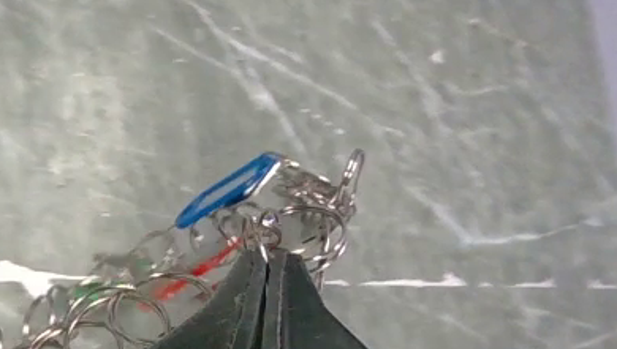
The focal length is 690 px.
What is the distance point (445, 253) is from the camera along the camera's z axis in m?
0.494

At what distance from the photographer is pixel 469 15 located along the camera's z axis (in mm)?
593

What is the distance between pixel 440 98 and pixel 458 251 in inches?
4.75

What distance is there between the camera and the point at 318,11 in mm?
476

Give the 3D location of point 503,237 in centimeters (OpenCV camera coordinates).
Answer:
(15.4, 5.0, 54.2)

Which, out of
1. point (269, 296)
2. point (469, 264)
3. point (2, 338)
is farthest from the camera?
point (469, 264)

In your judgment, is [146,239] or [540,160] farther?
[540,160]

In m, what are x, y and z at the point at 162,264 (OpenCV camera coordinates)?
(-0.076, 0.046, 0.353)

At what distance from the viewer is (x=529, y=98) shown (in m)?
0.620

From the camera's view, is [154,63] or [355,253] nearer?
[154,63]

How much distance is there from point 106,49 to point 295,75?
12.7cm

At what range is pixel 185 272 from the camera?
14.14 inches

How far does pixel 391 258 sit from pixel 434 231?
0.051 meters

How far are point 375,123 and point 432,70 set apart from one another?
88 mm

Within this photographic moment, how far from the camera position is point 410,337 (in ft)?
1.481

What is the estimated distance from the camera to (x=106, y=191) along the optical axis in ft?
1.132

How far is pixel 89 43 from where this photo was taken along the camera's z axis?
1.182 feet

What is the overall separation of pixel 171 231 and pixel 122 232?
0.027 metres

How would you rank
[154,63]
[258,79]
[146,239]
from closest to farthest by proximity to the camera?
[146,239], [154,63], [258,79]

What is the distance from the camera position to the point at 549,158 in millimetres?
616

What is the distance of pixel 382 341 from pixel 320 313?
1.128ft

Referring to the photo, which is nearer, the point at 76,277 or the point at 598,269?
the point at 76,277

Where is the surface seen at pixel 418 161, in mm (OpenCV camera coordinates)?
(80, -9, 501)
